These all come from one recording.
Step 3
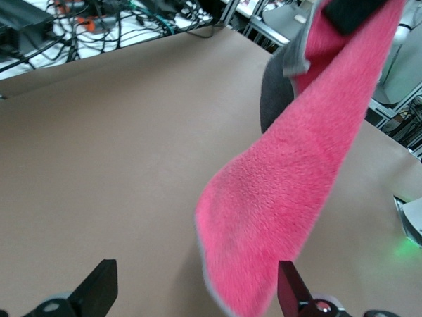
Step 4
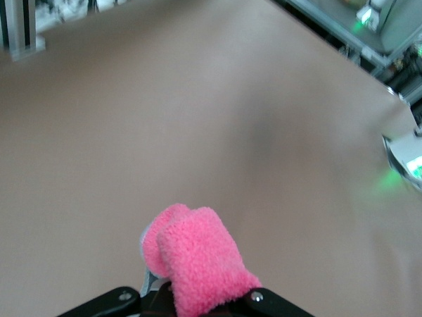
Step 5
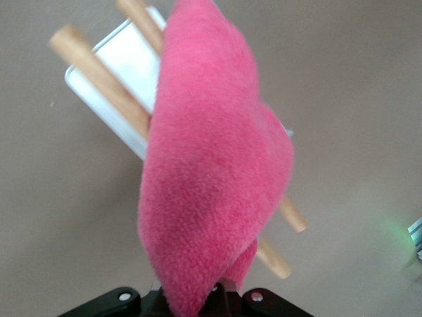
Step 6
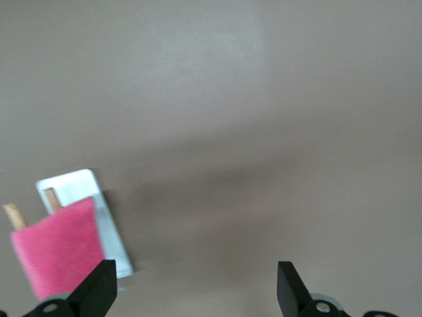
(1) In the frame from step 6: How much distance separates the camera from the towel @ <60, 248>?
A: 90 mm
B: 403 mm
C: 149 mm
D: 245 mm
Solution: B
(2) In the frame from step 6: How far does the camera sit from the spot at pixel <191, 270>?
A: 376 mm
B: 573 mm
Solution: B
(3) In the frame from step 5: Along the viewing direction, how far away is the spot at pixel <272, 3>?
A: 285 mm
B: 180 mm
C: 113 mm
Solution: A
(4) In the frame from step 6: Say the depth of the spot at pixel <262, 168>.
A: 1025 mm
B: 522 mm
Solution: B
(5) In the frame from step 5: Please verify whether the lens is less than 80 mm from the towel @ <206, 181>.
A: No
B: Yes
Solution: A
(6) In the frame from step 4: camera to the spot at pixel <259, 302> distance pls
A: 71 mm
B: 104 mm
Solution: B
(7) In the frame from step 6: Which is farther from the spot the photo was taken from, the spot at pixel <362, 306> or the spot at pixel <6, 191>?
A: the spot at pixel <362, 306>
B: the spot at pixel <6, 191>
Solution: A
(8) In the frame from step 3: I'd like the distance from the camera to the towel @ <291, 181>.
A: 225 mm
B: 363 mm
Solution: A
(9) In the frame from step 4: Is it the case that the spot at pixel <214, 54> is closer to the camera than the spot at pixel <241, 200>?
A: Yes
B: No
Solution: B
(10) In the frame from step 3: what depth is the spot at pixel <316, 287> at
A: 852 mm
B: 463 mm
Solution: B
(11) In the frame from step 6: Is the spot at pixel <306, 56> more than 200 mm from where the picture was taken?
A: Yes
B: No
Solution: A
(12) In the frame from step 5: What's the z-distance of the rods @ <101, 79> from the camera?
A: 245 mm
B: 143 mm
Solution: B
